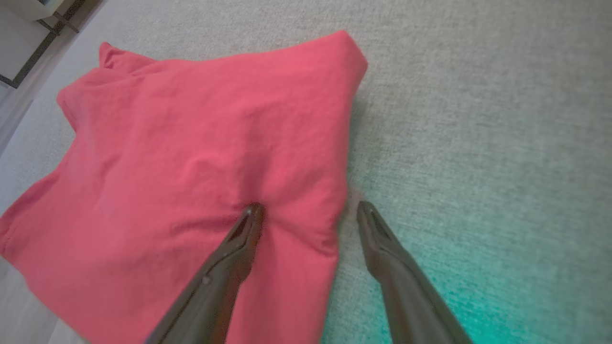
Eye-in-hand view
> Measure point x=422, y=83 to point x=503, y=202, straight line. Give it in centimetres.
6.1cm
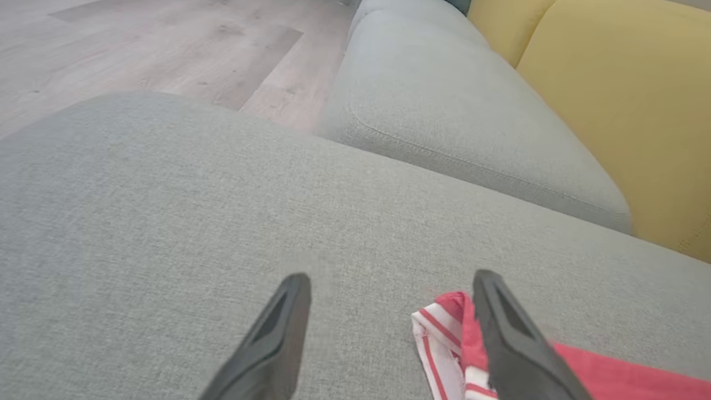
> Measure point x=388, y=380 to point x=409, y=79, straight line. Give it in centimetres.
69.4cm
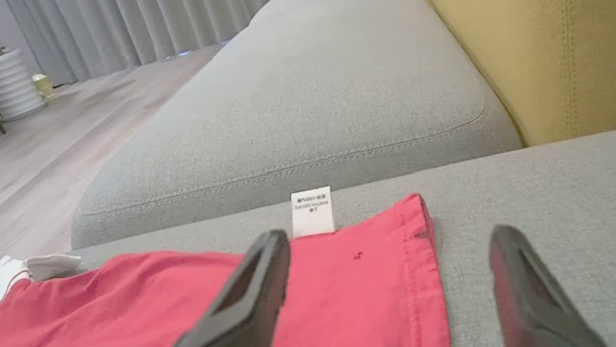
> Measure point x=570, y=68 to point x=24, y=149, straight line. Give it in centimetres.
266.0cm
